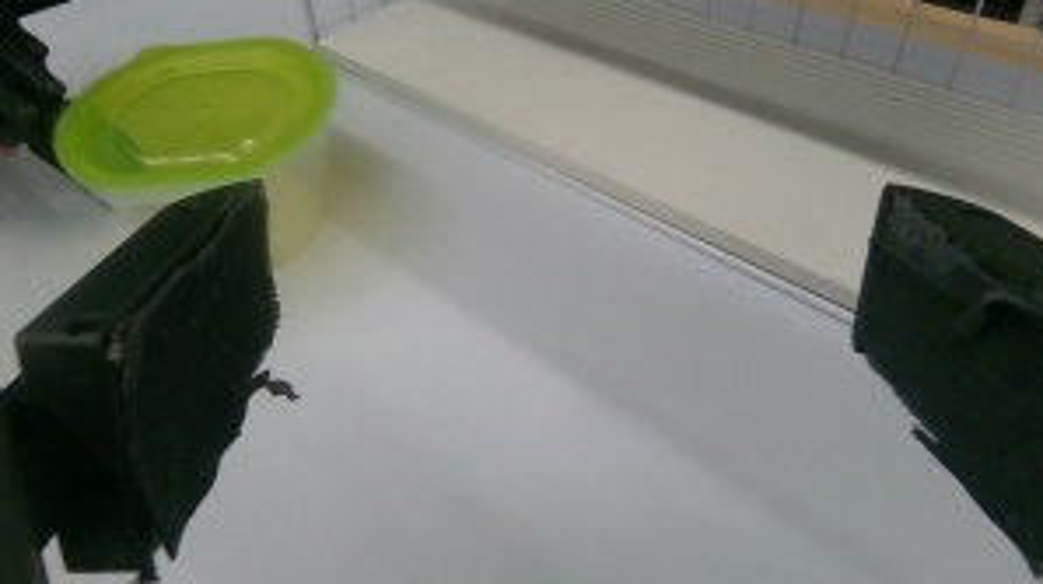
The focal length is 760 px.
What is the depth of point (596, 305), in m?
0.28
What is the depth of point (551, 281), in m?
0.29
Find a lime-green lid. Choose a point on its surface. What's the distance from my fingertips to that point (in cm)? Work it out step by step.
Where the fingertips would meet: pixel (548, 236), depth ~ 11.2 cm
Lime-green lid: pixel (204, 113), depth ~ 32.8 cm
Forward = object depth - fingertip depth = 32.8 - 11.2 = 21.6 cm
Right of the fingertips ~ -13.2 cm
Down from the fingertips ~ -4.0 cm
Total distance = sqrt(forward**2 + right**2 + down**2) = sqrt(21.6**2 + (-13.2)**2 + (-4.0)**2) = 25.6 cm
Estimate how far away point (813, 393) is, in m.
0.25
